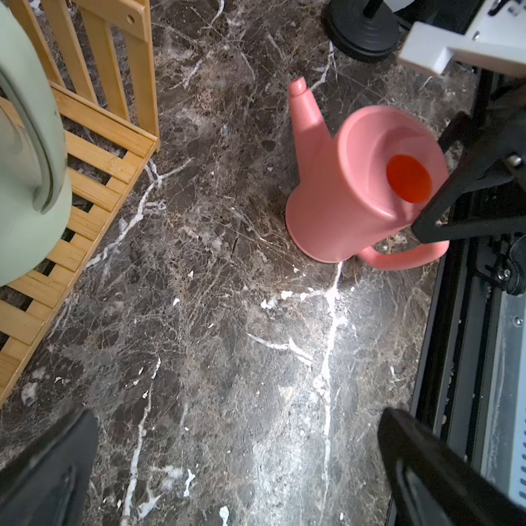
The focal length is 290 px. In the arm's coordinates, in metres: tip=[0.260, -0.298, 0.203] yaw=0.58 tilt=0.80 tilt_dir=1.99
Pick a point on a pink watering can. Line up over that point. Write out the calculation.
Pink watering can: pixel (346, 182)
Spot straight below the gripper: (203, 381)
Gap right in the image ≈ 0.096 m
Gap up in the image ≈ 0.134 m
Image right, in the arm's axes = (cos(yaw), sin(yaw)) = (cos(0.58), sin(0.58)) = (0.836, 0.548)
Image up, in the arm's axes = (-sin(yaw), cos(yaw)) = (-0.548, 0.836)
Move = gap right · image right + gap up · image up = 0.096 · (0.836, 0.548) + 0.134 · (-0.548, 0.836) = (0.007, 0.165) m
Target = tip + move = (0.260, -0.298) + (0.007, 0.165) = (0.267, -0.133) m
Distance to move = √(0.007² + 0.165²) = 0.165 m
Lined up before moving (within 0.02 m)? 0.165 ≥ 0.02, so no
